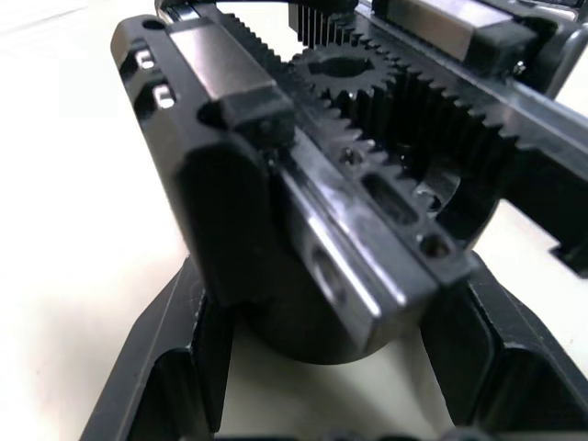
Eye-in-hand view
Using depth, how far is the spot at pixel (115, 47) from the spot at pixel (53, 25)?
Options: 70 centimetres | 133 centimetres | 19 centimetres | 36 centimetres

19 centimetres

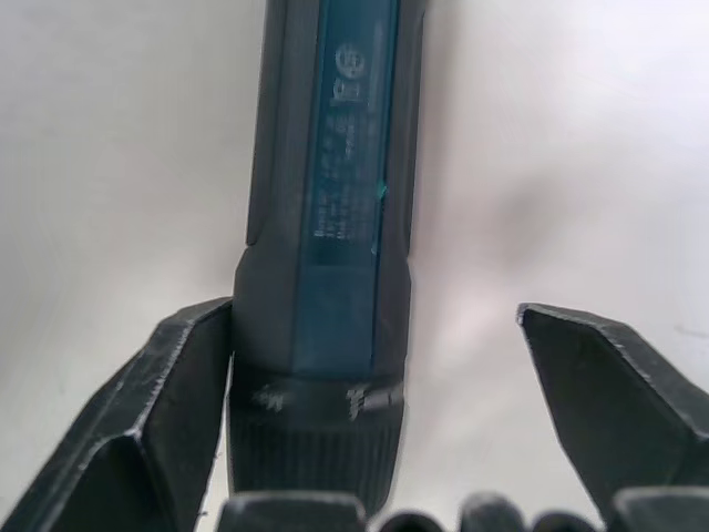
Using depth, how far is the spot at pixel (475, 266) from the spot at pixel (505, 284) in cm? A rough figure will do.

1 centimetre

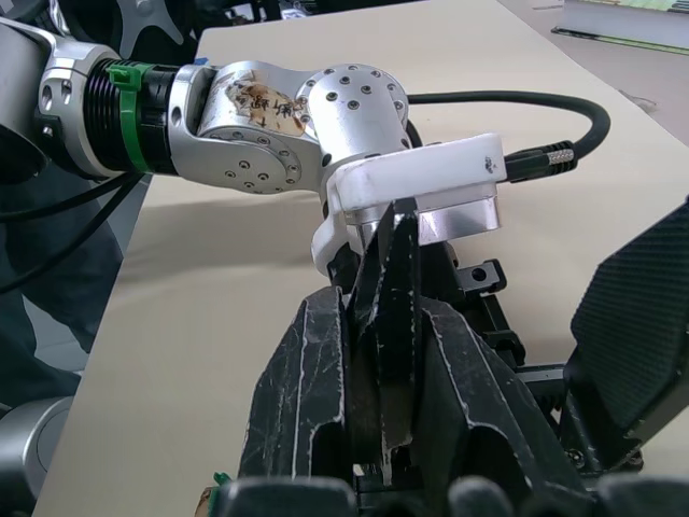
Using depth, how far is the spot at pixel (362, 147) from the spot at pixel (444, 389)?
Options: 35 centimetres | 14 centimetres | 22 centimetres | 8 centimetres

14 centimetres

